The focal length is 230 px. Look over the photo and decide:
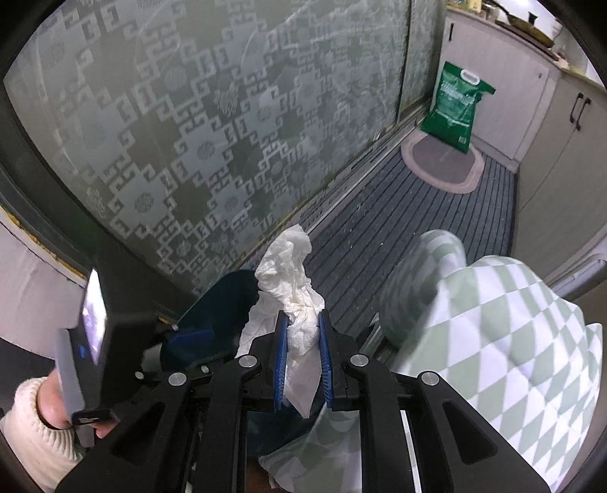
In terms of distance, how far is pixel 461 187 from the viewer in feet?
2.459

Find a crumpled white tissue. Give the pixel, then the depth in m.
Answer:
[288,261], 0.106 m

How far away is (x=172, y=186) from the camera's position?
26.7 centimetres

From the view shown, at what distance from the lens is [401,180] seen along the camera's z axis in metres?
0.773

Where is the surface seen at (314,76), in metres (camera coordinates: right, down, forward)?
(0.022, -0.323, 0.328)

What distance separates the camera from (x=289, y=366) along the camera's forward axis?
11.3cm

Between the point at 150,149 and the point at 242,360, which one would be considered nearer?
the point at 242,360

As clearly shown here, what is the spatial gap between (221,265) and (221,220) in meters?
0.110

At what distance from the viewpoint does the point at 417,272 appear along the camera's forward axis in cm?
19.3

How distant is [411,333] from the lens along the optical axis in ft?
0.451

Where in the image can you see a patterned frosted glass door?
[189,132]

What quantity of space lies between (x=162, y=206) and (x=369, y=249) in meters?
0.543

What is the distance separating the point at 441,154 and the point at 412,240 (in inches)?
20.78

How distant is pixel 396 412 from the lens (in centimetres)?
5.0

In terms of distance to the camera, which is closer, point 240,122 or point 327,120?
point 240,122

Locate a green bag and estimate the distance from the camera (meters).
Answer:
(455, 106), 0.731 meters

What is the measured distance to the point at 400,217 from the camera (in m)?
0.698

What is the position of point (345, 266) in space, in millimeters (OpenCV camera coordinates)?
(118, 28, 635)

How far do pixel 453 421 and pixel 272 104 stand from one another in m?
0.401

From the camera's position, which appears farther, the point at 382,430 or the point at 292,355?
the point at 292,355
